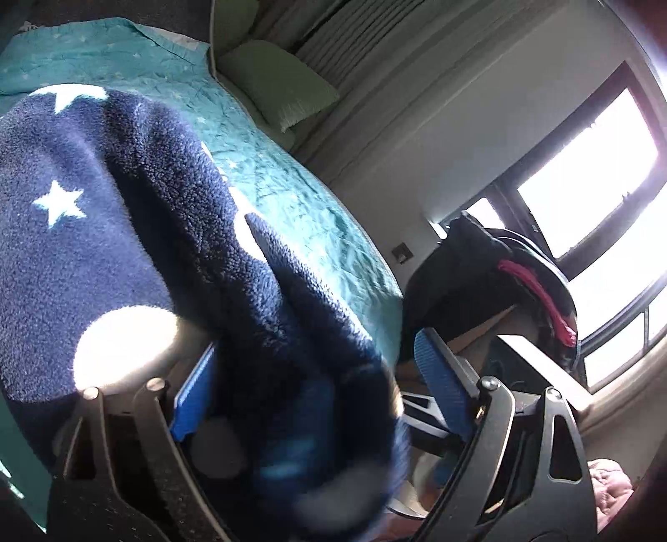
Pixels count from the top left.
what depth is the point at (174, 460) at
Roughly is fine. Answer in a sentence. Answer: The camera is 4cm from the point at (174, 460).
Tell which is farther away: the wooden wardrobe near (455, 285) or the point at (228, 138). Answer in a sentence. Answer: I don't see the wooden wardrobe anywhere in the frame.
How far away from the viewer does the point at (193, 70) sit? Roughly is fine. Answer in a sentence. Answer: The point at (193, 70) sits about 54cm away.
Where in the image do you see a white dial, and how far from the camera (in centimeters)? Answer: I'd need a view that shows the white dial, and this one doesn't.
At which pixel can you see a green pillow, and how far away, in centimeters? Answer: (284, 84), 80cm
